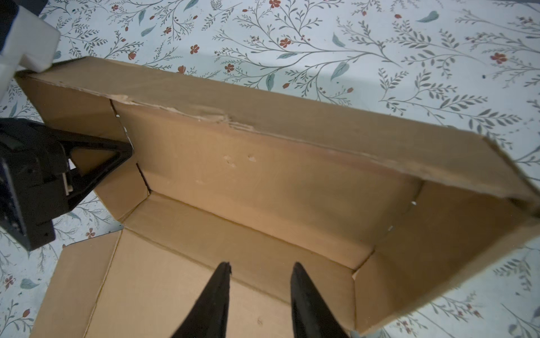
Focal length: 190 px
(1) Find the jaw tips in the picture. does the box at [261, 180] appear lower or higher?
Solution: Higher.
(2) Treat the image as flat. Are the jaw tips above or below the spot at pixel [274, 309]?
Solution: Above.
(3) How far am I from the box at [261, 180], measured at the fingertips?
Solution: Roughly 0.082 m.
